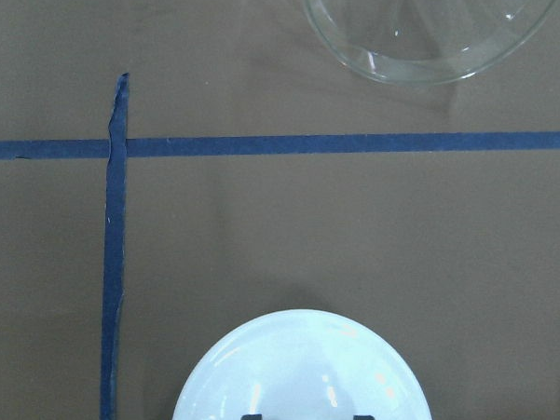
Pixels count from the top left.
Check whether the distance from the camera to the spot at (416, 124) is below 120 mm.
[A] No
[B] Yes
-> A
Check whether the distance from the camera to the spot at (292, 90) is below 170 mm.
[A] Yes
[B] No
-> B
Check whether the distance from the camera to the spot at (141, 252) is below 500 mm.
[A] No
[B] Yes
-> B
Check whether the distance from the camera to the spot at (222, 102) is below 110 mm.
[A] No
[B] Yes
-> A
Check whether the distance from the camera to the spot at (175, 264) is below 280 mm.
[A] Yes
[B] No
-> A
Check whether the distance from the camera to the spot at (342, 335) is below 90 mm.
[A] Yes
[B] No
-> B
